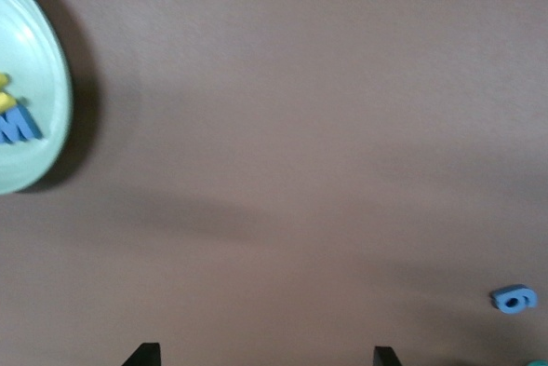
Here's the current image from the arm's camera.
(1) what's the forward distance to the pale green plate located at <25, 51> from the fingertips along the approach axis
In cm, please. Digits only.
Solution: 14.9
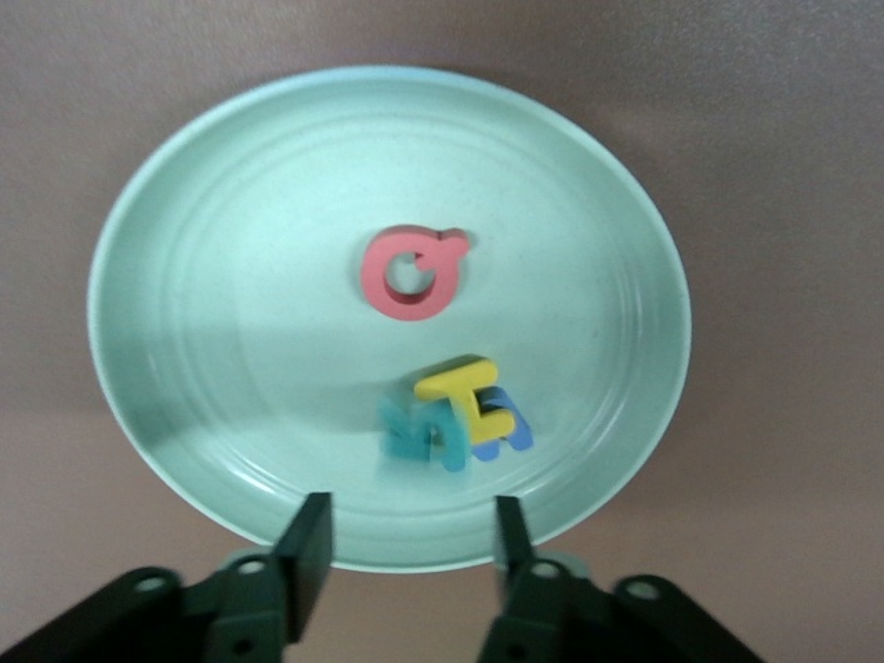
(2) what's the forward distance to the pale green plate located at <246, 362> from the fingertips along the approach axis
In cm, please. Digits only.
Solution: 4.4
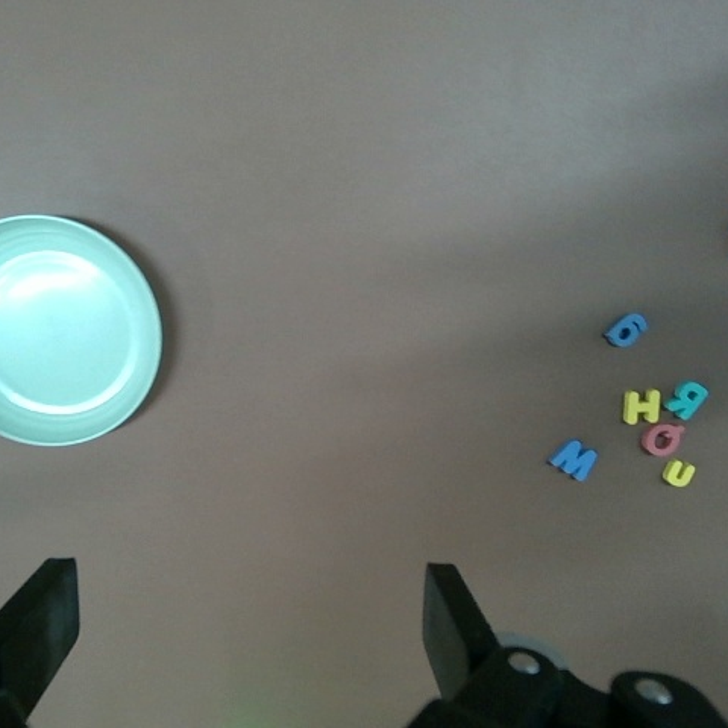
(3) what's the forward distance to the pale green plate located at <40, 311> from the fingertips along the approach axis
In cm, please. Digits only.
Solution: 35.9
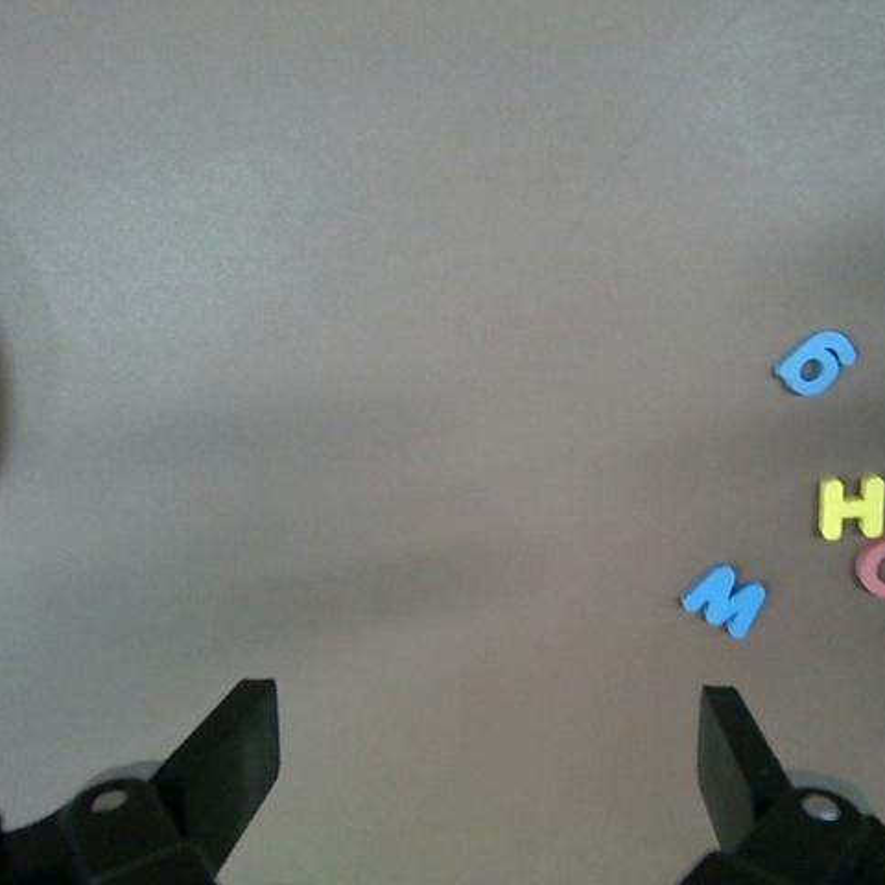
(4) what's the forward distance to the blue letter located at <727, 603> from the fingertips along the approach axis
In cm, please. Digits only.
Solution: 20.9
